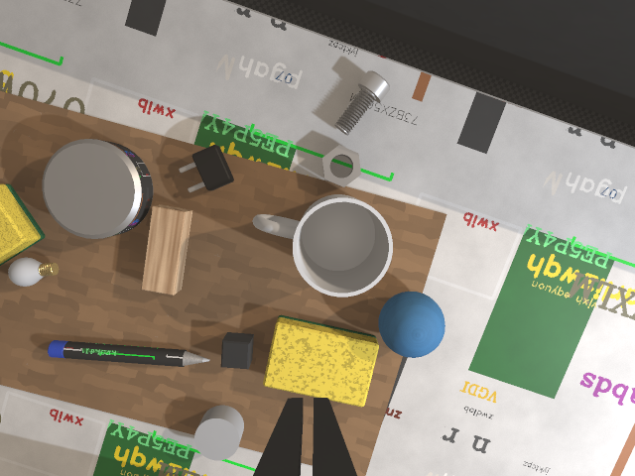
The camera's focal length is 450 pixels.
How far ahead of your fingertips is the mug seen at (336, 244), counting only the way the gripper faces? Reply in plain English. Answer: 31.1 centimetres from the fingertips.
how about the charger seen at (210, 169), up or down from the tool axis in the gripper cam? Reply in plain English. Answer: Up, as the camera sees it.
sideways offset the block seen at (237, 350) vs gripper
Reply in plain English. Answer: Looks like 7.0 centimetres left.
